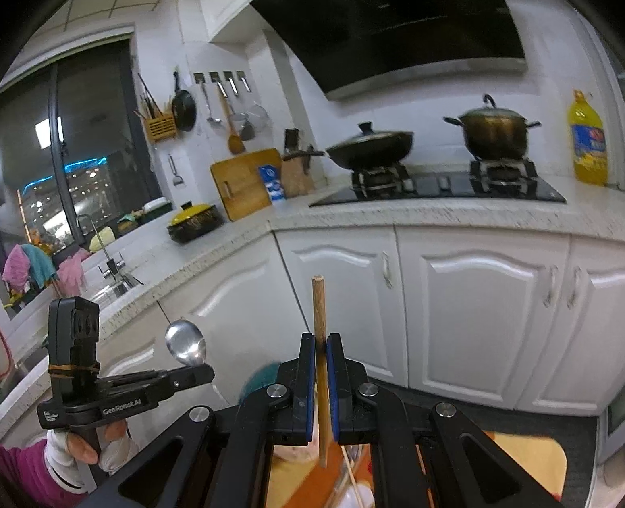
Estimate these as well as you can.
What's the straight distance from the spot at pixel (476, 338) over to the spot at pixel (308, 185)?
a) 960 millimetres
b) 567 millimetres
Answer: a)
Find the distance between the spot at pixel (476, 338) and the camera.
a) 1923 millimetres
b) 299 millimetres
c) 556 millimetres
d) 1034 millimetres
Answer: c)
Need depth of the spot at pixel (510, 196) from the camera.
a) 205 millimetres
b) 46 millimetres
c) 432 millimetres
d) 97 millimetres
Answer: c)
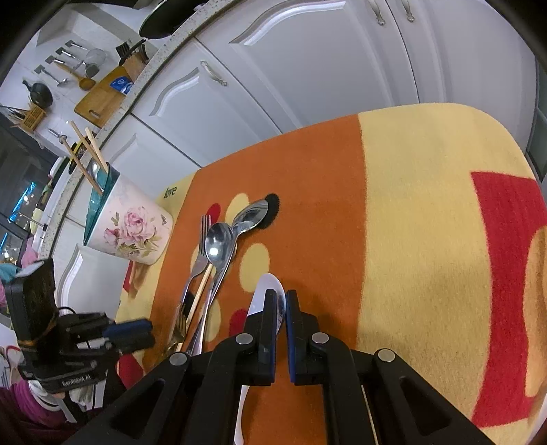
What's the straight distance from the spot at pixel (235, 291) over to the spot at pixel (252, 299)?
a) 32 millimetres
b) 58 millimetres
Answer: a)
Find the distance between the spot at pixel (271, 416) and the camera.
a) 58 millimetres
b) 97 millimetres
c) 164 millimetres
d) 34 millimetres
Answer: b)
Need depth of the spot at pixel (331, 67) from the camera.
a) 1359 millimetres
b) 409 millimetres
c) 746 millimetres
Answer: b)
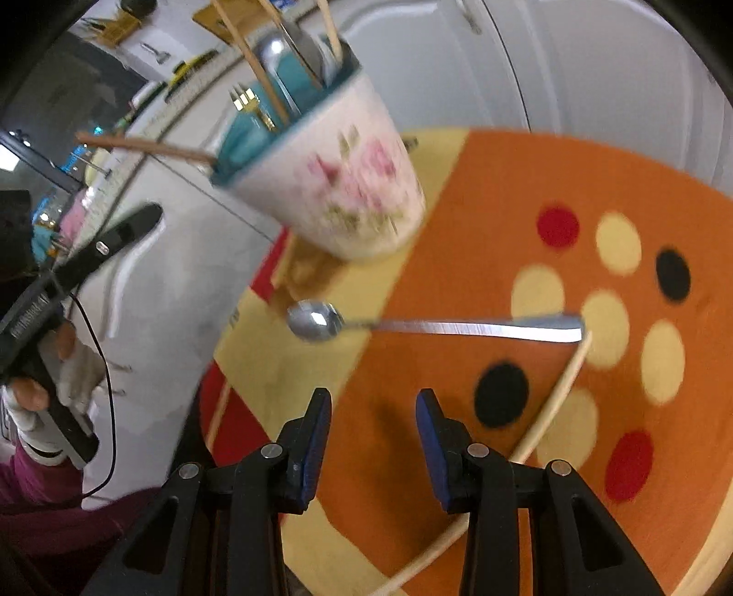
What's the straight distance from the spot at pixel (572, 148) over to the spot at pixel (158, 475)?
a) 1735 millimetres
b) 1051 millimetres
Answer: b)
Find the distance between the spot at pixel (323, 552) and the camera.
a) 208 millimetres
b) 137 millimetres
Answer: b)
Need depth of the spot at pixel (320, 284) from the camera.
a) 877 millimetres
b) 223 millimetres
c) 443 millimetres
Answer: b)
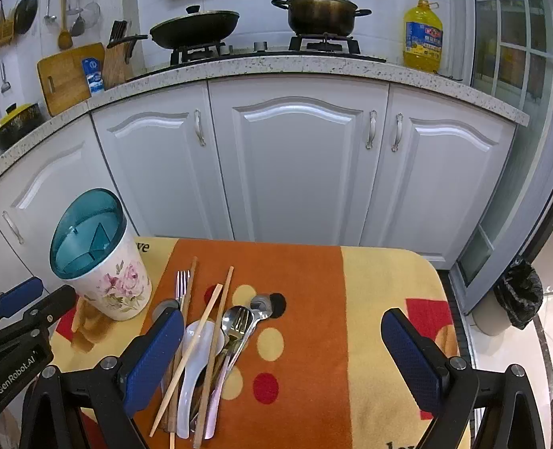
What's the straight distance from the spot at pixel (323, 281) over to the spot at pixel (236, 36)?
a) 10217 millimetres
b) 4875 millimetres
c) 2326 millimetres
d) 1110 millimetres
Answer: d)
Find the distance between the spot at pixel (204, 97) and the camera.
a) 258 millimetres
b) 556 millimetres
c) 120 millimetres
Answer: b)
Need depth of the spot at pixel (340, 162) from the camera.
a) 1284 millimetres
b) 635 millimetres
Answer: b)
